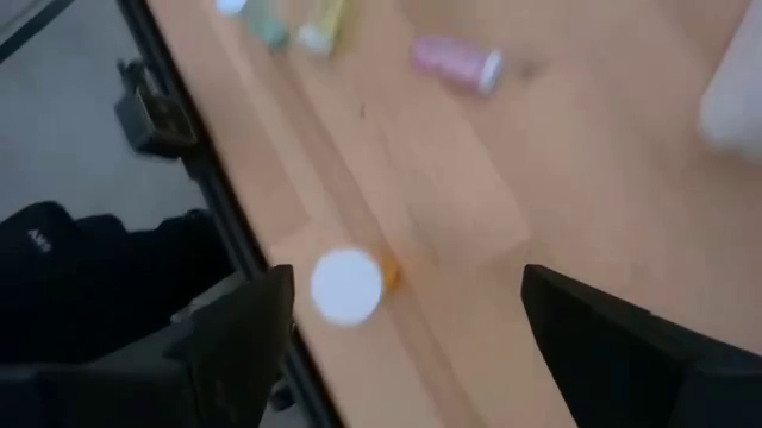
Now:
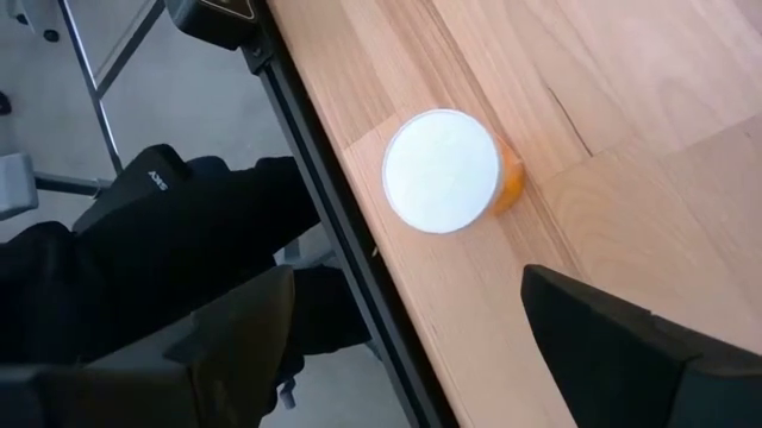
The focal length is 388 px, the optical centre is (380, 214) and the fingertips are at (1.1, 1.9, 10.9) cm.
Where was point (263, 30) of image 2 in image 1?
[202, 147]
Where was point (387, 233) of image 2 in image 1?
[309, 321]
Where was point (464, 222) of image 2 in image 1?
[363, 318]
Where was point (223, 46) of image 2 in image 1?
[163, 156]
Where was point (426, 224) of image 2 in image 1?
[342, 321]
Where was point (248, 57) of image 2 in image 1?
[188, 166]
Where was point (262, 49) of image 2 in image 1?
[200, 161]
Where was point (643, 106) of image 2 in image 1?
[465, 233]
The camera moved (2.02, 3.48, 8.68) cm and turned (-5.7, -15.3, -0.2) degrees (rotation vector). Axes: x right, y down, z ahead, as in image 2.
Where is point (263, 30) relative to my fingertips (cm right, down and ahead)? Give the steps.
In image 1: (202, 147)
Lens distortion: small
With the camera's turn undone = (202, 147) rotated by (5.7, 15.3, 0.2) degrees = (314, 113)
Shift in y = 113 - 30 = 83 px
Pixels from centre = 113 - 214 = -101 px
Depth = (focal length * move down - pixels from centre * move ahead) / shift = (388 * 3.48 - (-101) * 8.68) / 83 = (1350.24 - (-876.68)) / 83 = 2226.92 / 83 = 26.8 cm
Right of the camera ≈ -8.2 cm
Down from the camera ≈ -12.9 cm
Offset = (right, down, depth) - fingertips = (-8.2, -12.9, 26.8) - (1.1, 1.9, 10.9) = (-9.3, -14.8, 15.9) cm
If I closed now, would that point be between the fingertips? no
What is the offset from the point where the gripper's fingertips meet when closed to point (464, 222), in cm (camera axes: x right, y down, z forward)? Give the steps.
In image 1: (363, 318)
Lens distortion: small
With the camera's turn undone = (363, 318) rotated by (5.7, 15.3, 0.2) degrees = (467, 279)
Shift in y = 279 - 222 = 57 px
Pixels from centre = 279 - 214 = 65 px
Depth = (focal length * move down - pixels from centre * move ahead) / shift = (388 * 3.48 - 65 * 8.68) / 57 = (1350.24 - 564.2) / 57 = 786.04 / 57 = 13.8 cm
Right of the camera = (x - centre x) * depth / focal length = (464 - 380) * 13.8 / 388 = 3.0 cm
Down from the camera = (y - centre y) * depth / focal length = (222 - 214) * 13.8 / 388 = 0.3 cm
Offset = (right, down, depth) - fingertips = (3.0, 0.3, 13.8) - (1.1, 1.9, 10.9) = (1.9, -1.6, 2.9) cm
If I closed now, would that point be between the fingertips? no
